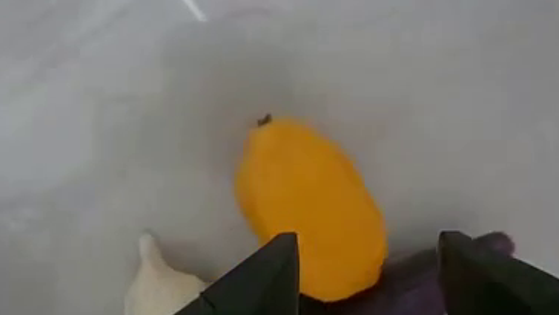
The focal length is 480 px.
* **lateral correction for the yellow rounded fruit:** left
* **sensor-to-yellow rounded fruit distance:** 17.1 centimeters
